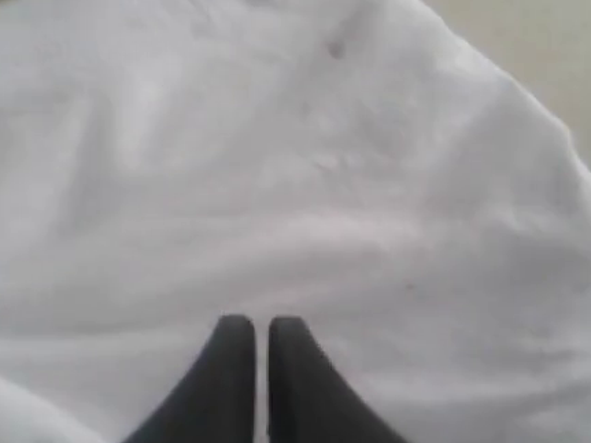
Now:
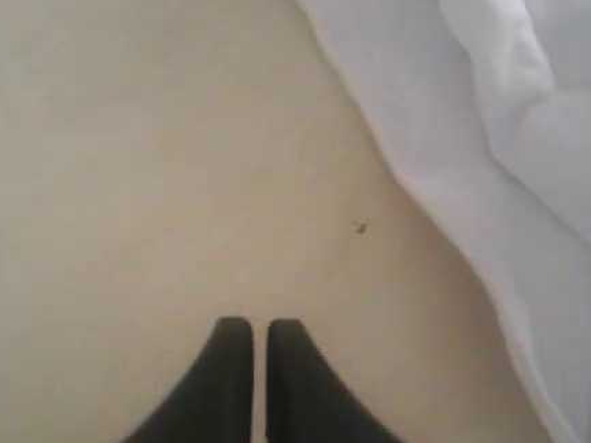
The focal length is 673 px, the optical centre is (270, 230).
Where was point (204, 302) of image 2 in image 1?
[177, 213]
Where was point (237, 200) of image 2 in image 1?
[213, 123]
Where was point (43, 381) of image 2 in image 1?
[18, 274]
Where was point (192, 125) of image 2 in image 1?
[174, 49]
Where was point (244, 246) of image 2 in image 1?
[217, 165]
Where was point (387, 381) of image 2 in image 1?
[340, 300]
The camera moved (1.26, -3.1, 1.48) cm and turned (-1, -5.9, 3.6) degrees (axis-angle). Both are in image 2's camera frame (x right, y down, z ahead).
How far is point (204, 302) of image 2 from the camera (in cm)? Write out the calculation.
In image 1: (177, 213)
Lens distortion: small
Corrected for the turn = (177, 213) rotated by (1, 5.9, -3.6) degrees = (246, 205)
Disparity in y = 205 - 302 = -97 px
Pixels from centre = 205 - 230 = -25 px
Depth = (focal length * move down - pixels from centre * move ahead) / disparity = (673 * (-3.1) - (-25) * 1.48) / (-97) = (-2086.3 - (-37)) / (-97) = -2049.3 / (-97) = 21.1 cm
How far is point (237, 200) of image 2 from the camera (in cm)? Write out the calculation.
In image 1: (213, 123)
Lens distortion: small
Corrected for the turn = (213, 123) rotated by (1, 5.9, -3.6) degrees = (275, 113)
Disparity in y = 113 - 200 = -87 px
Pixels from centre = 113 - 230 = -117 px
Depth = (focal length * move down - pixels from centre * move ahead) / disparity = (673 * (-3.1) - (-117) * 1.48) / (-87) = (-2086.3 - (-173.16)) / (-87) = -1913.14 / (-87) = 22.0 cm
